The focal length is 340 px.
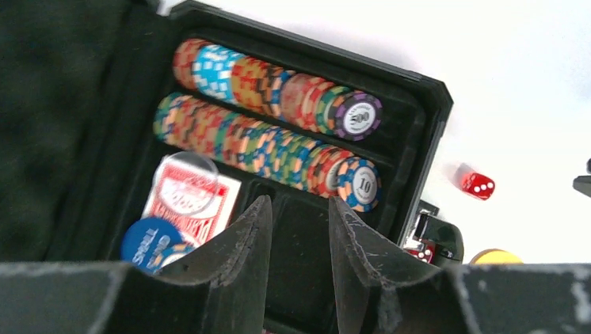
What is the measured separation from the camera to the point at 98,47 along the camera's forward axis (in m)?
0.232

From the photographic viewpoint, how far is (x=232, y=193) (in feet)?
0.875

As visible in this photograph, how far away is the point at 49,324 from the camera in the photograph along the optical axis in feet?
0.103

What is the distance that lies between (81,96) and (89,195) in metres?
0.068

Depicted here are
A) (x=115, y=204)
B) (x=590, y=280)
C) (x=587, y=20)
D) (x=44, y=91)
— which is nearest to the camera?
(x=590, y=280)

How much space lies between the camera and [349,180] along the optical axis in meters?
0.247

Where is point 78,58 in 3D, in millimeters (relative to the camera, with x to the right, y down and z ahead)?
(-145, -73, 228)

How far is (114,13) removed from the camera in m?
0.232

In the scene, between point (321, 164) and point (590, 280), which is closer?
point (590, 280)

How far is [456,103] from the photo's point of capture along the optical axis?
0.920 feet

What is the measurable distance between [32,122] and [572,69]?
408mm

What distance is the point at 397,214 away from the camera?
0.787 feet

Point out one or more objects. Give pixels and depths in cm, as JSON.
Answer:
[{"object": "blue disc", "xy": [150, 240], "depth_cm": 26.3}]

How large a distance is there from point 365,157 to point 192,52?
0.497 feet

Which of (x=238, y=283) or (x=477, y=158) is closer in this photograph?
(x=238, y=283)

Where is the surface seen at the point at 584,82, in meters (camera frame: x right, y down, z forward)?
(0.240, -0.070, 0.273)

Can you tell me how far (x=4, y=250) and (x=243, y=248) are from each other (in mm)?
227

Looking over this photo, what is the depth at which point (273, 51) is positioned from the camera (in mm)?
256
